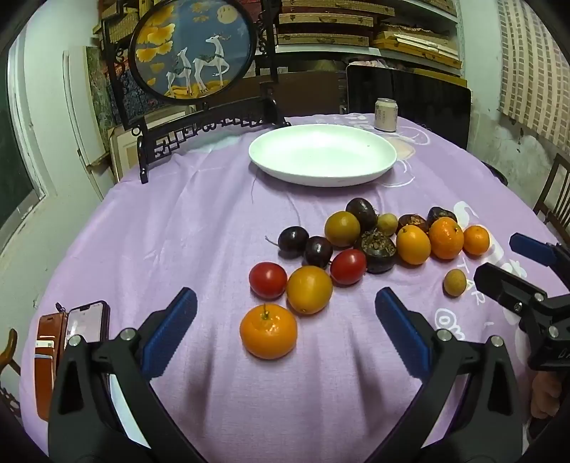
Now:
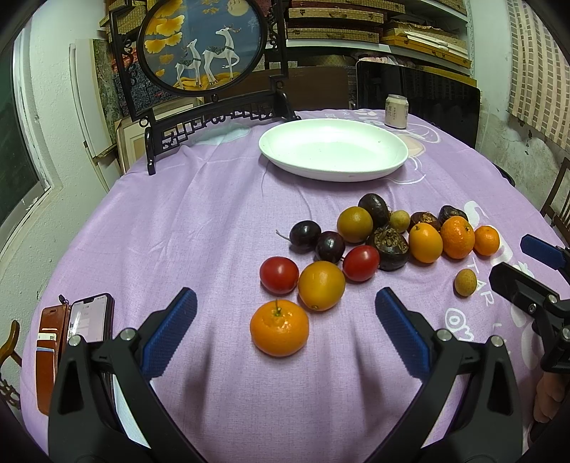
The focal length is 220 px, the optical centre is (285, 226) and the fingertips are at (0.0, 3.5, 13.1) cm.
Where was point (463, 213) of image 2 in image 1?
[452, 214]
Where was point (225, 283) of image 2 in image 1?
[216, 288]
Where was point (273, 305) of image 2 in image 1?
[261, 309]
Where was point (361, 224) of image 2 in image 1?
[348, 229]
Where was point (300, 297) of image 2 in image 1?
[289, 301]
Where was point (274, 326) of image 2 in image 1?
[263, 329]
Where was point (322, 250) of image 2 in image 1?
[310, 255]
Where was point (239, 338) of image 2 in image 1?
[231, 341]
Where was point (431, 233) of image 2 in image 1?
[419, 235]
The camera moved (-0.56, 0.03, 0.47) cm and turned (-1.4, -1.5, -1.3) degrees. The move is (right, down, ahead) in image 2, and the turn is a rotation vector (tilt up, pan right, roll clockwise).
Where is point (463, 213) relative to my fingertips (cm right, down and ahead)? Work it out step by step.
Match in image 1: (452, 214)
Lens distortion: too large to triangulate
Depth ≈ 20.3 cm
Right of the camera ≈ 21.9 cm
Down from the camera ≈ -1.5 cm
Offset = (right, down, depth) − fingertips = (21.9, -1.5, 20.3) − (0.0, 3.5, 13.1) = (21.9, -5.0, 7.2) cm
Between the fingers? no
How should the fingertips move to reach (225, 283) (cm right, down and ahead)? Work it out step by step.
Match in image 1: (216, 288)
Lens distortion: small
Corrected for the turn = (216, 288) rotated by (1.4, 1.5, 1.3) degrees = (221, 280)
Parallax in x = 221 − 225 = -4 px, too small to triangulate
Depth ≈ 18.9 cm
Right of the camera ≈ -5.4 cm
Down from the camera ≈ 5.2 cm
Offset = (right, down, depth) − fingertips = (-5.4, 5.2, 18.9) − (0.0, 3.5, 13.1) = (-5.4, 1.7, 5.8) cm
Between the fingers? no
